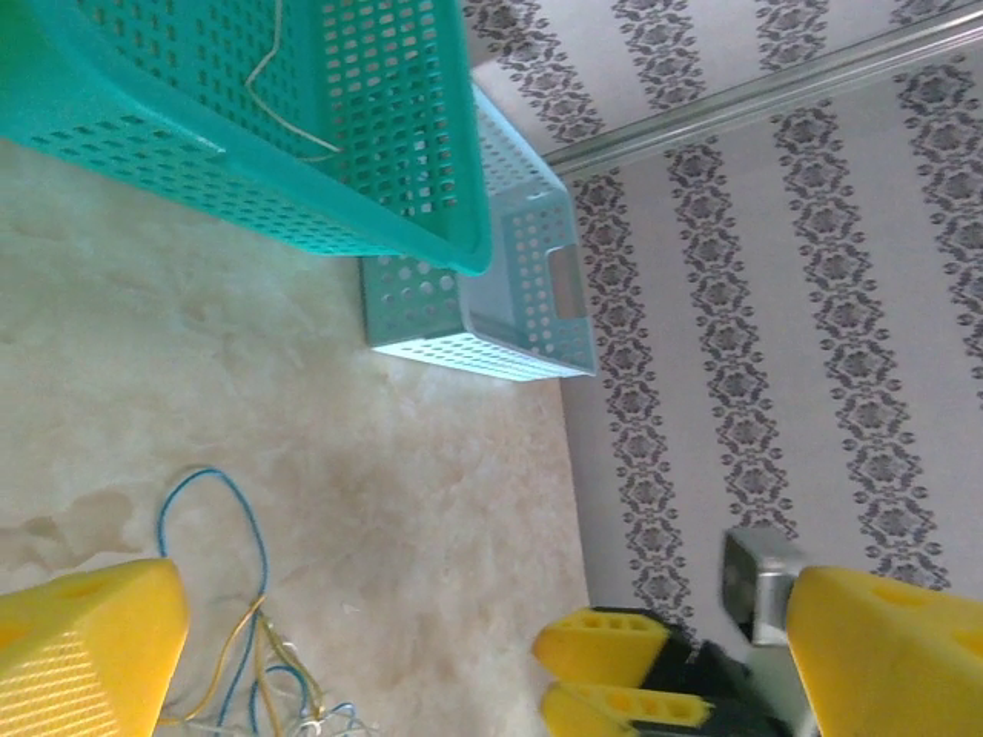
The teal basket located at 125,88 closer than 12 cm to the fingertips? No
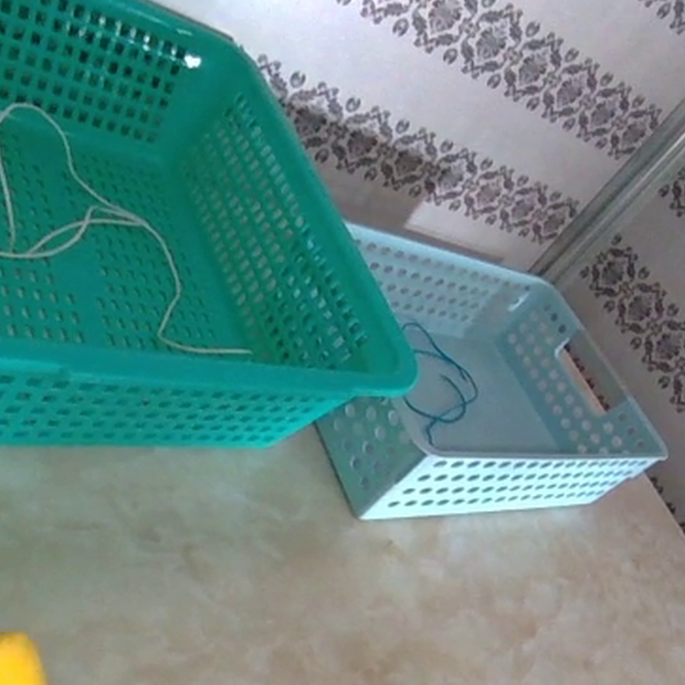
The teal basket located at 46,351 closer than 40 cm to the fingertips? Yes
